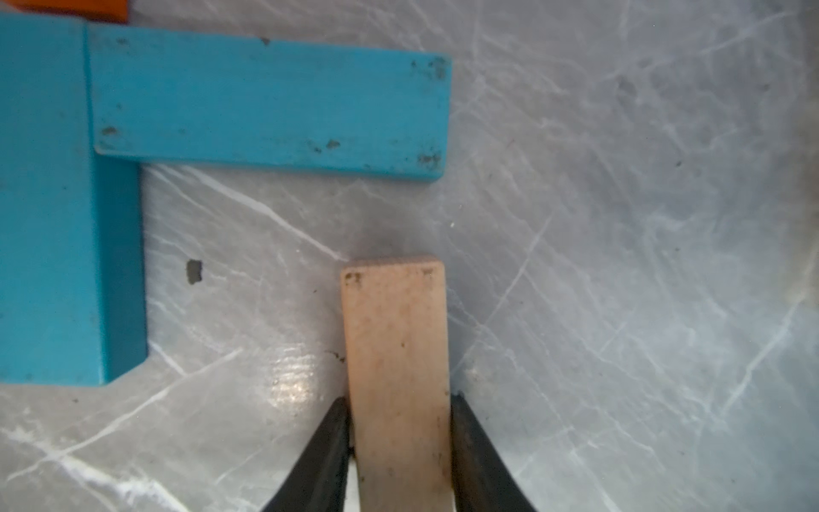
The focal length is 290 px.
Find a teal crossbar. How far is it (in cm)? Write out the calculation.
Pixel: (265, 106)
Edges: (90, 89), (447, 120)
Size in pixels = sqrt((447 - 90)^2 + (120 - 89)^2) = 358 px
Physical size: about 9.0 cm
Depth = focal length * physical size / size in pixels = 290 * 9.0 / 358 = 7.3 cm
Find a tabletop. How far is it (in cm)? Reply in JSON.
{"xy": [619, 266], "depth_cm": 9.7}
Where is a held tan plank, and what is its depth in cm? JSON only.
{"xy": [395, 318], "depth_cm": 8.0}
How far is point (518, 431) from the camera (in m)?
0.10
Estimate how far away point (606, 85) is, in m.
0.09
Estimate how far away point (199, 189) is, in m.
0.09
